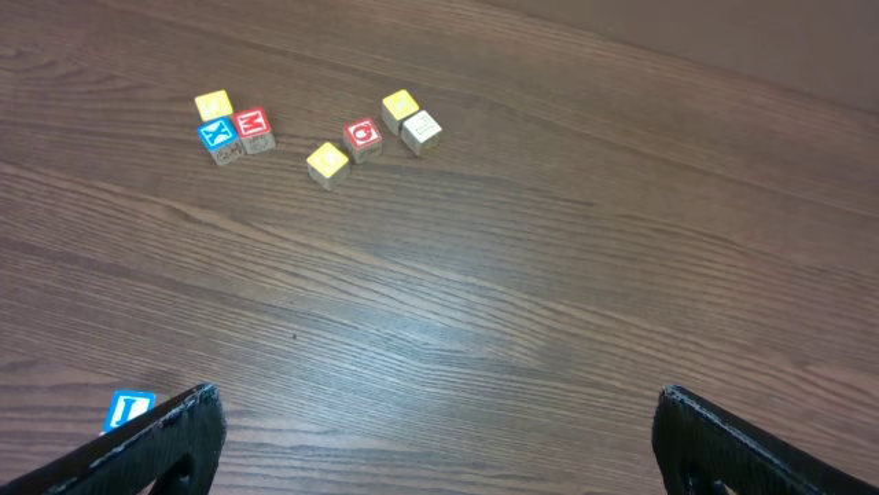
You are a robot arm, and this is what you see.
Q1. For a 2 cm opening, is the pale block at (422, 131) narrow enough? (yes/no)
A1. no

Q2. The yellow block at (214, 105) from the pale block at (422, 131), distance?
A2. Best guess: 20.7 cm.

Q3. Determine whether the yellow block at (214, 105) or the blue block at (132, 403) is closer to the camera.
A3. It looks like the blue block is nearer.

